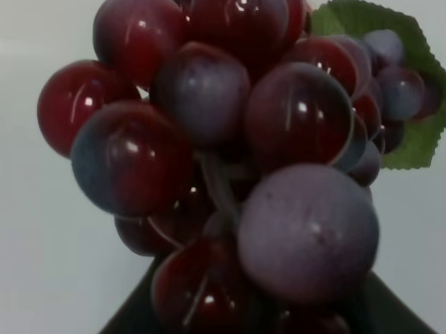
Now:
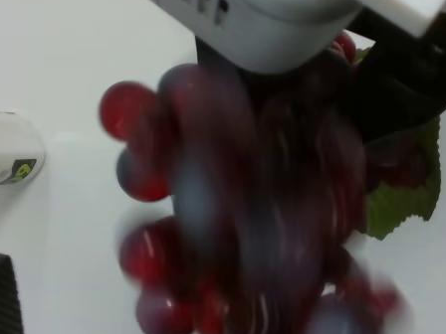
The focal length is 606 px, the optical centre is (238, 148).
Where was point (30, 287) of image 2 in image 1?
out of view
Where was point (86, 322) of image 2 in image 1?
[34, 262]
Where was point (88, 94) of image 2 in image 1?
out of view
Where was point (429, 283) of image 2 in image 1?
[425, 225]
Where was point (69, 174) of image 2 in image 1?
[9, 93]
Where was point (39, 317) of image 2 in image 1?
out of view
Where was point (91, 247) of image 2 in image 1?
[37, 178]
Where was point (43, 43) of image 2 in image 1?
out of view
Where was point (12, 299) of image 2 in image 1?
on the gripper
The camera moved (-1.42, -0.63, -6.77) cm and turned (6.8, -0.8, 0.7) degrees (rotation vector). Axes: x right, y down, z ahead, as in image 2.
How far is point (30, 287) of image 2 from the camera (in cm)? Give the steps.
In image 1: out of view, so can't triangulate
Estimated depth ~ 49.7 cm
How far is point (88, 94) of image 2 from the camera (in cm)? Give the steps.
In image 1: out of view, so can't triangulate
Estimated depth ~ 48.3 cm
